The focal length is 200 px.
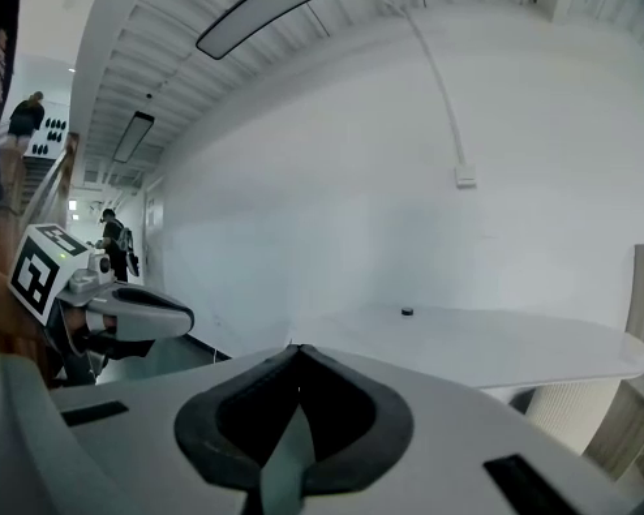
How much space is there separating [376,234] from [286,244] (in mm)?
543

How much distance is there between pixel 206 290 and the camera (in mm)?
1608

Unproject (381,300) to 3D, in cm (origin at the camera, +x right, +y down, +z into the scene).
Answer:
(29.3, 21.2, 95.7)

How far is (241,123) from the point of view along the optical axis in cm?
135.3

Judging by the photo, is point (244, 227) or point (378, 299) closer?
point (378, 299)

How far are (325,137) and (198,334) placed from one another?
6.887 feet

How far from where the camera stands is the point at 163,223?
2.067 meters

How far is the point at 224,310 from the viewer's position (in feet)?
4.910

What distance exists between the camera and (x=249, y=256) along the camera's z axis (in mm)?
1335

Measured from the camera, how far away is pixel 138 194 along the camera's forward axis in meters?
2.725

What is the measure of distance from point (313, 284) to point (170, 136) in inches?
110.85

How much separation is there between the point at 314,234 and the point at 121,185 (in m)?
4.254

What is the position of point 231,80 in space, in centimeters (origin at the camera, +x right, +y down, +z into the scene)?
(-79.9, -165.4, 130.8)

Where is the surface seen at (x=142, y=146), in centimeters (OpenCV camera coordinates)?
(-261.1, -163.6, 194.9)

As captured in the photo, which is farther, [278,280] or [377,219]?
[278,280]

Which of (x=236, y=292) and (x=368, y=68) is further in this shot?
(x=236, y=292)

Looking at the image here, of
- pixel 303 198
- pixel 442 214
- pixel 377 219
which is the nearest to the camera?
pixel 442 214

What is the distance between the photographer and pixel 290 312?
119.9 centimetres

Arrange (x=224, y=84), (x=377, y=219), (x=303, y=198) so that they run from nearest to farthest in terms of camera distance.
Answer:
(x=377, y=219)
(x=303, y=198)
(x=224, y=84)

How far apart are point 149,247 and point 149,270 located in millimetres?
374

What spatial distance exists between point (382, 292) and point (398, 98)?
3.345 feet

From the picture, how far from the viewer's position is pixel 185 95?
133.2 centimetres

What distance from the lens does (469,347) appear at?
0.484 metres
